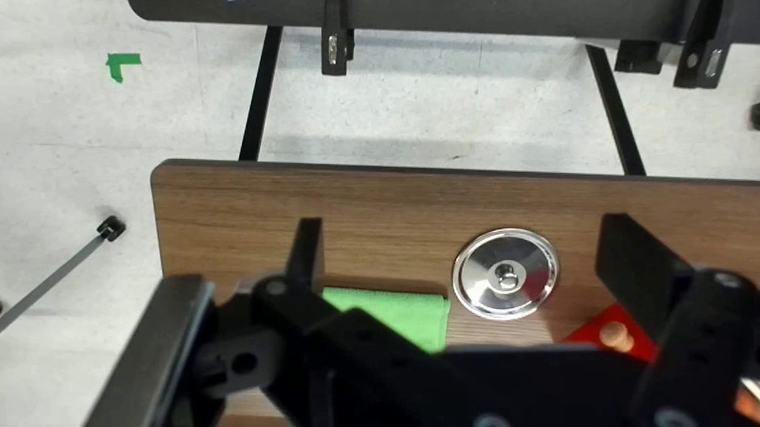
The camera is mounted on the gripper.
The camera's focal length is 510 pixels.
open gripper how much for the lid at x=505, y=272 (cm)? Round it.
10 cm
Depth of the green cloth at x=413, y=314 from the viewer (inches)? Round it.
19 in
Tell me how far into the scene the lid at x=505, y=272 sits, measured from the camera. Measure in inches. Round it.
18 in
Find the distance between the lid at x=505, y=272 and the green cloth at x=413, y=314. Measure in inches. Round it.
4 in
